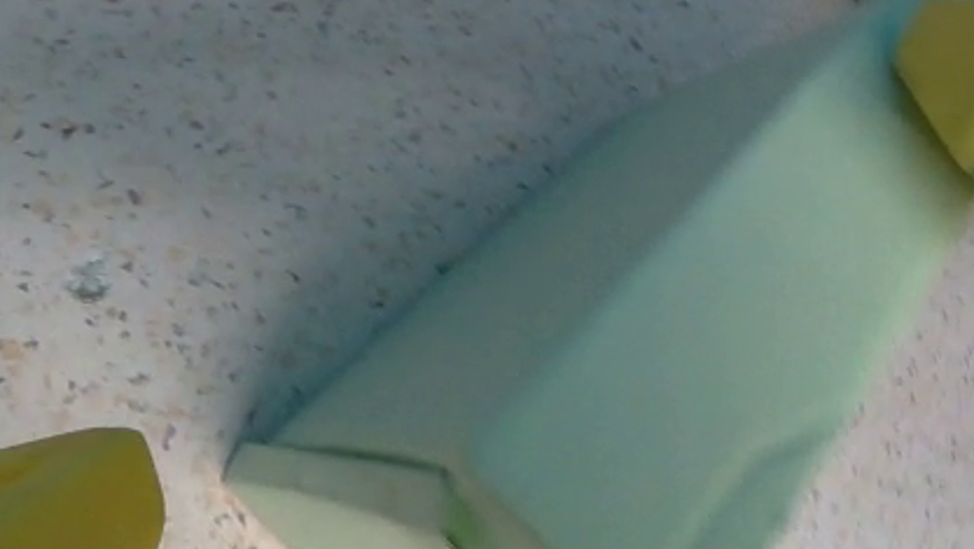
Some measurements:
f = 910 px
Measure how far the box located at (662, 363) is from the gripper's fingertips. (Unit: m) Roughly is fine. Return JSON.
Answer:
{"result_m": 0.04}
